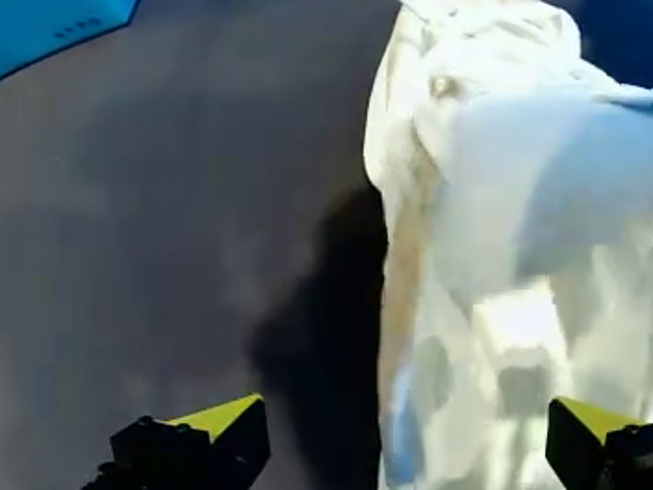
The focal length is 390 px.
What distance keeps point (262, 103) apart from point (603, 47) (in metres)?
0.217

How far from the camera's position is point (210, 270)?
199 mm

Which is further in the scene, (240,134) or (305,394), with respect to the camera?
(240,134)

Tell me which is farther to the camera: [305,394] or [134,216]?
[134,216]

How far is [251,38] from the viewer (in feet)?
0.711

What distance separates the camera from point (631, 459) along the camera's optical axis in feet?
0.161

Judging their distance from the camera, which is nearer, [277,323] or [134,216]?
[277,323]

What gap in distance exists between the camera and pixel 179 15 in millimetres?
231

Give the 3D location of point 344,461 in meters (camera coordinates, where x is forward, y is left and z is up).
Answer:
(0.176, -0.004, -0.108)

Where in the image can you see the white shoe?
(527,355)

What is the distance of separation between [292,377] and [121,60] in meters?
0.241

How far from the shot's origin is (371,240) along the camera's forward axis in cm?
18.9

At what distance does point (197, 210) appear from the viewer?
0.205m

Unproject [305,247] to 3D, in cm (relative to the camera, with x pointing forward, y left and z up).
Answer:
(19.3, 1.1, -0.1)

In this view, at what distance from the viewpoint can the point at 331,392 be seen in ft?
0.597

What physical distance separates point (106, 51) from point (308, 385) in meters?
0.273

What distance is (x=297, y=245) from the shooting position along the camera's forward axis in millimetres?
194

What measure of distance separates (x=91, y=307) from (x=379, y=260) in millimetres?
176
